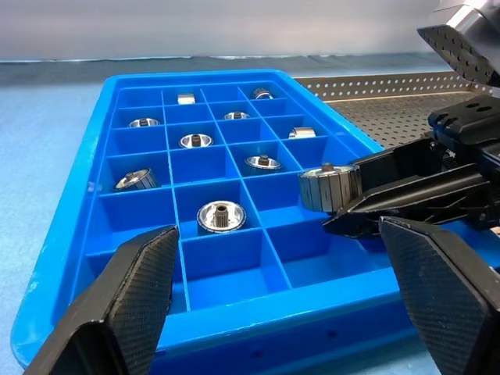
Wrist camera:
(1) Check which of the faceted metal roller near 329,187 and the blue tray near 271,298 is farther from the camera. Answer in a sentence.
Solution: I think the faceted metal roller.
